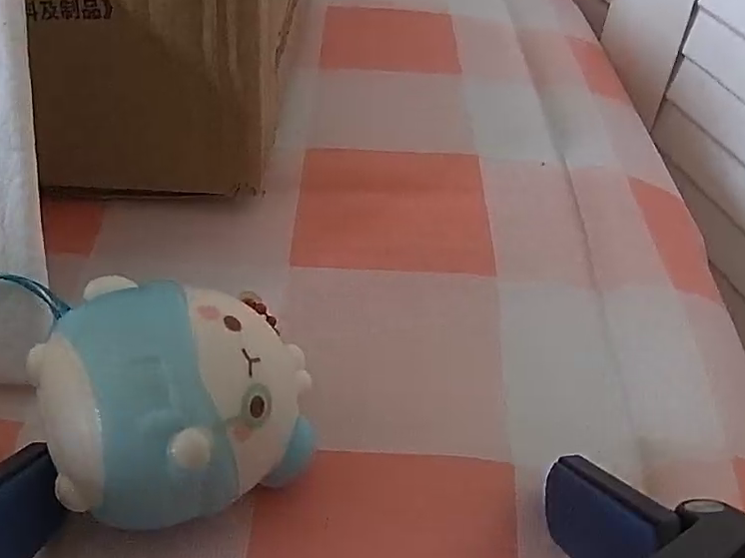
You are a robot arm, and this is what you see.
estimated width of the small blue plush at (171,392) ... 0.046 m.
depth order the cardboard box at (154,45) vs the small blue plush at (171,392) - farther ... The cardboard box.
